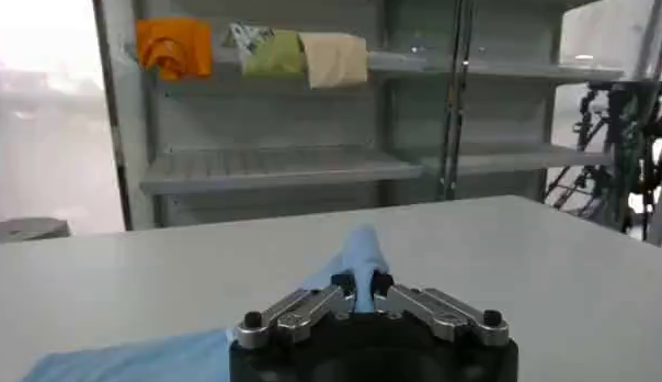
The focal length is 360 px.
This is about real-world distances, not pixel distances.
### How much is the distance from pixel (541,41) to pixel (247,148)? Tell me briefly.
Looks like 4.9 ft.

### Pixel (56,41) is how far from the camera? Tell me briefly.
4.4 ft.

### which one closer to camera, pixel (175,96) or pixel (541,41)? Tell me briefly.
Pixel (175,96), I think.

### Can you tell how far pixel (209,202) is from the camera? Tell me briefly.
Close to 4.6 ft.

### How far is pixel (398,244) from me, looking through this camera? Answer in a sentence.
Its depth is about 1.7 ft.

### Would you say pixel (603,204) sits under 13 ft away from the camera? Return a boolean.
true

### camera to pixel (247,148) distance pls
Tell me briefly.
About 4.7 ft.

